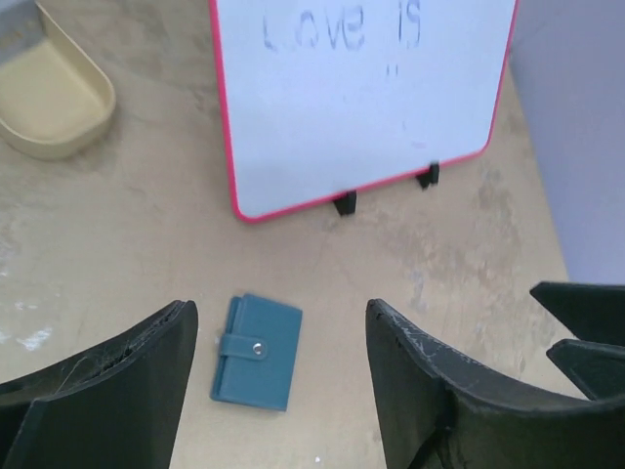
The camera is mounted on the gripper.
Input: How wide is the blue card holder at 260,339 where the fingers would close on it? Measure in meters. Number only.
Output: 0.080
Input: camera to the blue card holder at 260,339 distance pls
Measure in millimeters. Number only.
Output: 421
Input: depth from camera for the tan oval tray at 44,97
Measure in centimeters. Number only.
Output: 40.4
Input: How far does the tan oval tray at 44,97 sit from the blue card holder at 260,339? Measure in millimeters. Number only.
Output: 317
